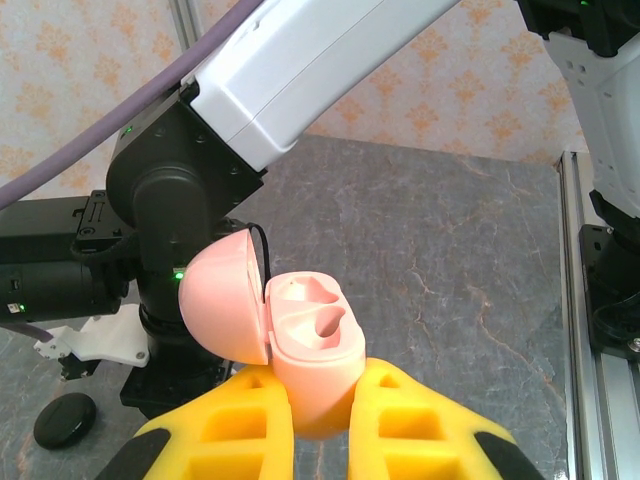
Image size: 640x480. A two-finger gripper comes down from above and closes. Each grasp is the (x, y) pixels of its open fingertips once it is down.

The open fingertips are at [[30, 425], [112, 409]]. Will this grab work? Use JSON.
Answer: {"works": true}

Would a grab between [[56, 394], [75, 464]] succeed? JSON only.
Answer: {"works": true}

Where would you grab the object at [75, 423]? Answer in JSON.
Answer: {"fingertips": [[31, 460], [104, 393]]}

